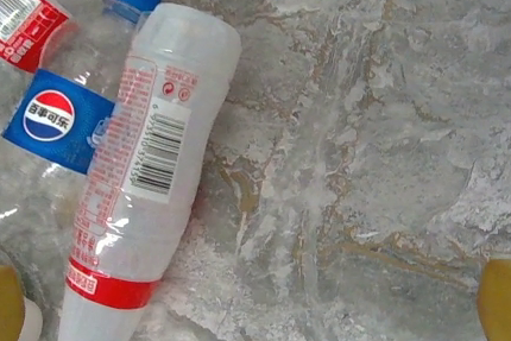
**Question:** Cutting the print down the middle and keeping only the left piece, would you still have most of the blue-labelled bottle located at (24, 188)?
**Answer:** yes

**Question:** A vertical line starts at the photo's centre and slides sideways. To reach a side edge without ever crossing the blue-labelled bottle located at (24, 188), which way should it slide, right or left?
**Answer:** right

